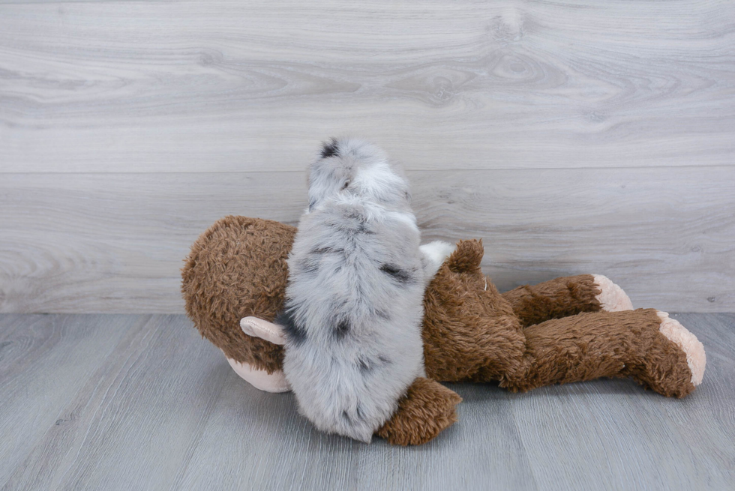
Does the stuffed animal at 451,328 appear deeper in the image than pixel 56,126?
=> no
From the stuffed animal at 451,328, how far is the merle puppy at 355,291? Tell me briefly.
=> Roughly 120 millimetres in a straight line.
Can you tell how much farther the camera is from pixel 154,77 than from the merle puppy at 355,291? Answer in a sentence.
=> Pixel 154,77 is 176 millimetres farther back.
Guess how far pixel 86,354 is from the lens. Tell me briefly.
=> Approximately 744 millimetres.
At what distance from the camera does pixel 711,188 appear? Tell me briefly.
=> 743 millimetres.
